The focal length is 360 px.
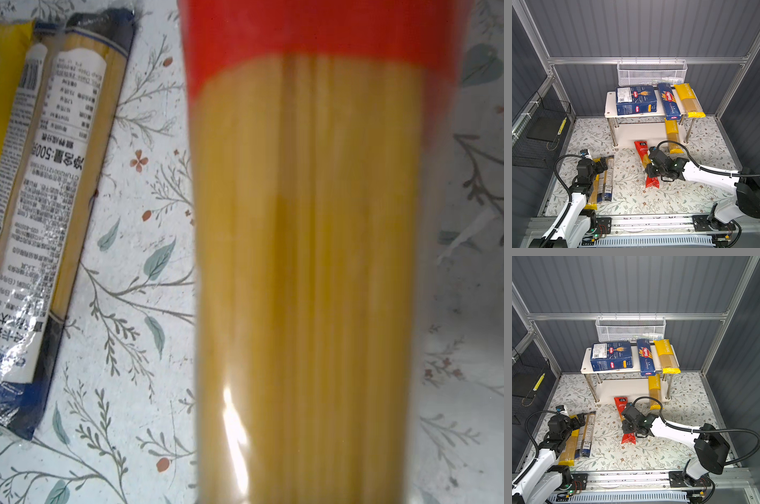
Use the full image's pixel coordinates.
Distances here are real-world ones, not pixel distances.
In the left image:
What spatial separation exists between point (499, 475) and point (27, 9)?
1.438 ft

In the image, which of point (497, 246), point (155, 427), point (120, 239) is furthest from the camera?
point (120, 239)

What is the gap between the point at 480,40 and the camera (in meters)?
0.165

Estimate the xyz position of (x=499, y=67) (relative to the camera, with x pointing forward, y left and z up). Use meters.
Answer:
(0.160, -0.120, 0.084)

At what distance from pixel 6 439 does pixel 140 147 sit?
233 millimetres

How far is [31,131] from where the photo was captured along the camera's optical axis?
10.38 inches

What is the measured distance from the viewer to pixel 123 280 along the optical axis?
10.13 inches

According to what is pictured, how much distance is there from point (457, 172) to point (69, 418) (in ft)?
0.954

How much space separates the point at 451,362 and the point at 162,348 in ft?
0.559

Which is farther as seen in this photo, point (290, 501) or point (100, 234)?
point (100, 234)

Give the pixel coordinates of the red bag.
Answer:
(303, 219)

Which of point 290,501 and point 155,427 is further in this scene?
point 155,427

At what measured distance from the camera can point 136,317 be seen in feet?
0.821

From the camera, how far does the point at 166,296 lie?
0.241m

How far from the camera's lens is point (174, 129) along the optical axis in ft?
0.805

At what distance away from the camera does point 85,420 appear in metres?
0.265

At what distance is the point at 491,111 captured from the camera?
0.161m

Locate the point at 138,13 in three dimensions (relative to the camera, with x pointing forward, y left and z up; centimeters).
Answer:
(26.5, 7.7, 15.6)
